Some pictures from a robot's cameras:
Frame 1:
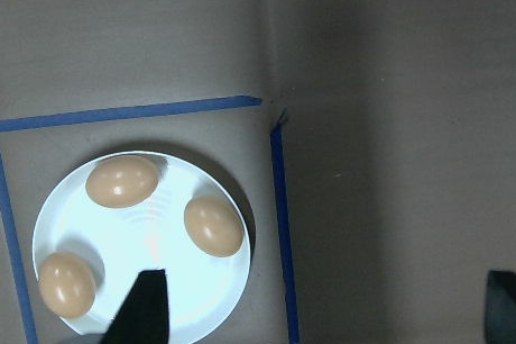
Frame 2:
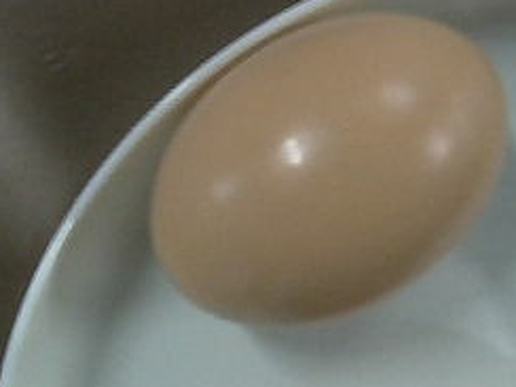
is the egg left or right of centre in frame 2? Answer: right
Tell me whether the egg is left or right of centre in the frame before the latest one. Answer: left
